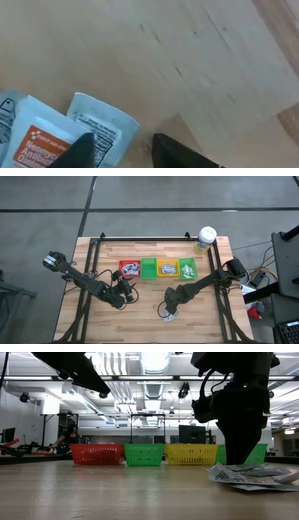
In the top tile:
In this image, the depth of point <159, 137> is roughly 10.1 centimetres.
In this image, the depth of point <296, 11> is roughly 10.4 centimetres.
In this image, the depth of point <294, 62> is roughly 10.6 centimetres.
